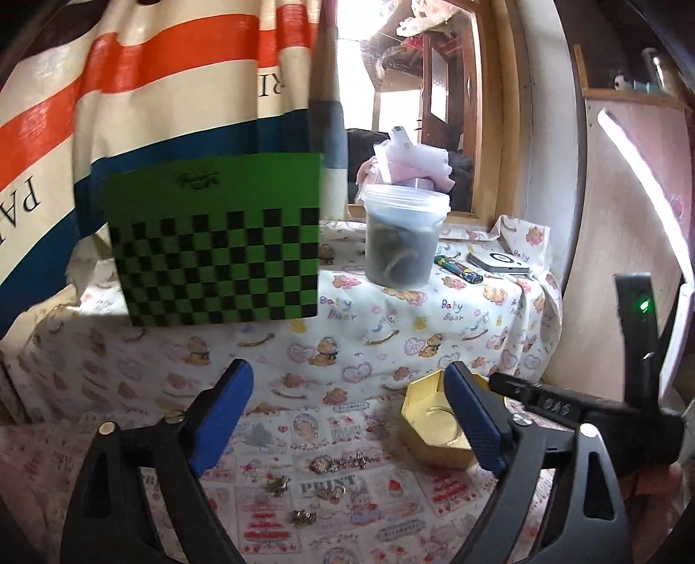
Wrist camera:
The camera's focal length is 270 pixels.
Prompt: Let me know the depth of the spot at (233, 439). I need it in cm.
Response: 23.8

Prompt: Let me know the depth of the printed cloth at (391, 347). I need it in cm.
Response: 29.1

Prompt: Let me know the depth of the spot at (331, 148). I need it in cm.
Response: 21.5

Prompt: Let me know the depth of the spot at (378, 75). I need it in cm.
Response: 114.2

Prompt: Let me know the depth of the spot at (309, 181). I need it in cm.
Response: 17.2

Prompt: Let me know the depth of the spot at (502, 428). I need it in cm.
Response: 6.3

